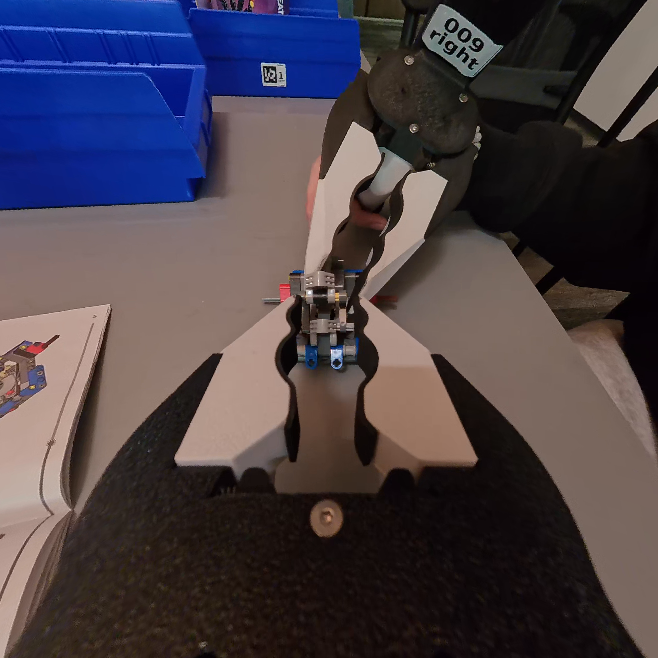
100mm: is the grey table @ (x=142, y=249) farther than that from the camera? yep
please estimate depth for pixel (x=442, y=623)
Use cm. 3.9cm
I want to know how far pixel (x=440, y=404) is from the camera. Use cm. 7.7cm
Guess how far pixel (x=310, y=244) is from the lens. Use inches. 6.3in
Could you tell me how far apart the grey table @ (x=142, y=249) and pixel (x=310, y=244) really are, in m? 0.170m
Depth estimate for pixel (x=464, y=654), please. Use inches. 1.4in
